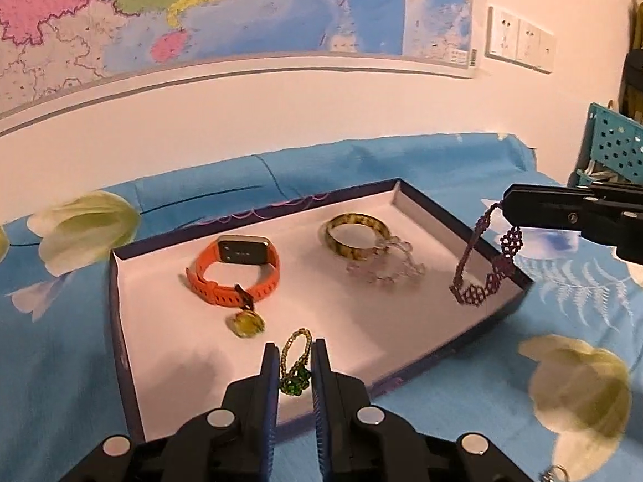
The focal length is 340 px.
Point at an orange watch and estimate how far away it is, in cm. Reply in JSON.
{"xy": [232, 248], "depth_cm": 27.7}
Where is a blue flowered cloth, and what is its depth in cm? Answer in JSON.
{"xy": [555, 400], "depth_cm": 17.6}
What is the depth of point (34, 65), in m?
0.206
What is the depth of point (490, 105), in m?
0.464
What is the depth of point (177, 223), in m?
0.344
